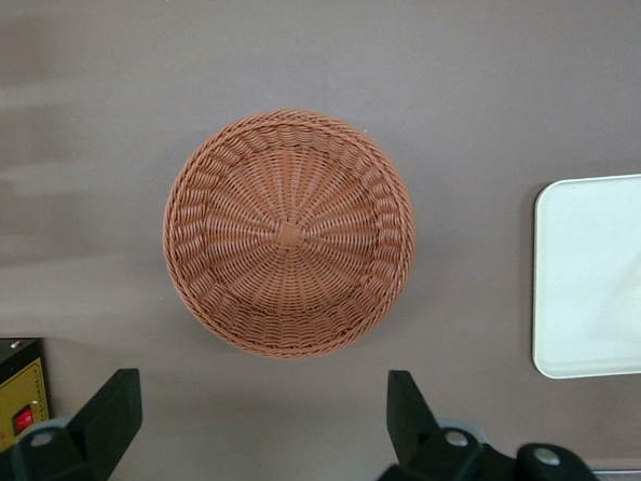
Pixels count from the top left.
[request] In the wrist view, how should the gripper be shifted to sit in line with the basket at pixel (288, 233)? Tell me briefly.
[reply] Shift it 0.2 cm right and 0.2 cm up.
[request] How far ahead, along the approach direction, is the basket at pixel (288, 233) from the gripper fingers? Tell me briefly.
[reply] 36.7 cm in the pointing direction.
